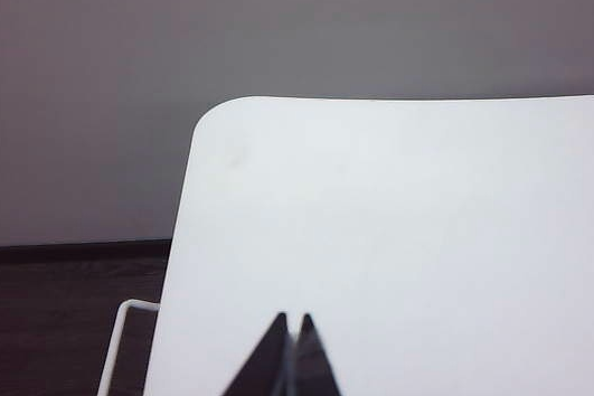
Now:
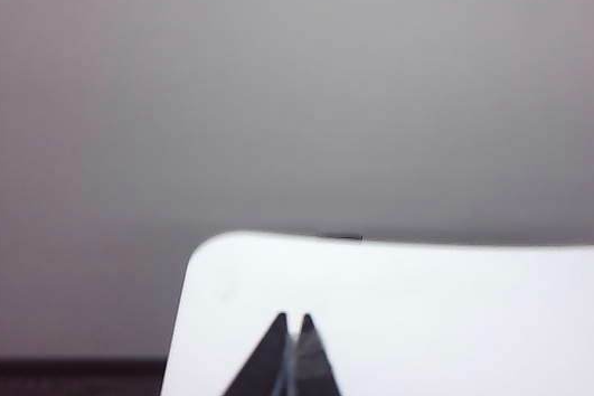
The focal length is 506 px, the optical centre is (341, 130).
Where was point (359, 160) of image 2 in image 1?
[387, 15]
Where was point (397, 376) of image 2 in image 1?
[429, 225]
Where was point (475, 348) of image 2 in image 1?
[520, 194]
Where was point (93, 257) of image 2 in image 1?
[122, 136]
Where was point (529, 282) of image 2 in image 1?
[584, 123]
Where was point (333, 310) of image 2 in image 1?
[356, 162]
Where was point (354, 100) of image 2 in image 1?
out of view
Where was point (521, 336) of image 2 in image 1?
[574, 179]
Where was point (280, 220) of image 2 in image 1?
[306, 88]
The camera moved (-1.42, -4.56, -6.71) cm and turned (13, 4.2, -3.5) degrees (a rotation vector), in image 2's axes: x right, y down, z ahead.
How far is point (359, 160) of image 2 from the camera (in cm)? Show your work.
Same point in image 1: (387, 15)
Lens distortion: small
Corrected for the turn = (387, 15) rotated by (-13, -4.2, 3.5) degrees = (352, 134)
Parallax in y = 134 - 160 = -26 px
Pixels from centre = 134 - 130 = 4 px
Depth = (focal length · move down - pixels from centre · move ahead) / parallax = (506 · (-4.56) - 4 · (-6.71)) / (-26) = (-2307.36 - (-26.84)) / (-26) = -2280.52 / (-26) = 87.7 cm
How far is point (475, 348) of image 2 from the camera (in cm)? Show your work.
Same point in image 1: (520, 194)
Lens distortion: small
Corrected for the turn = (520, 194) rotated by (-13, -4.2, 3.5) degrees = (480, 324)
Parallax in y = 324 - 348 = -24 px
Pixels from centre = 324 - 130 = 194 px
Depth = (focal length · move down - pixels from centre · move ahead) / parallax = (506 · (-4.56) - 194 · (-6.71)) / (-24) = (-2307.36 - (-1301.74)) / (-24) = -1005.62 / (-24) = 41.9 cm
